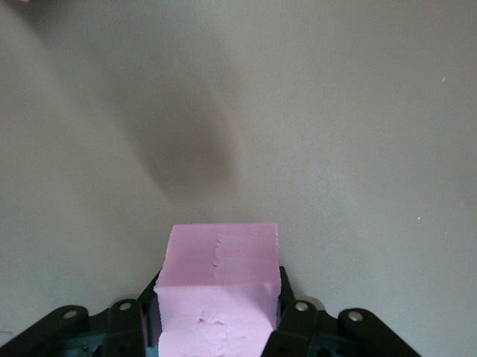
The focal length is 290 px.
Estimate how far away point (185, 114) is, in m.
0.249
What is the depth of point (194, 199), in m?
0.279
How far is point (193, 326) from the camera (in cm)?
13.4
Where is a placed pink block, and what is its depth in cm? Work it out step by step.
Pixel: (218, 286)
Endpoints: (154, 290), (279, 290)
Size in the image = 279 - 154 = 125 px
Physical size: about 5.6 cm
Distance from the camera = focal length * physical size / size in the image = 290 * 5.6 / 125 = 13.0 cm
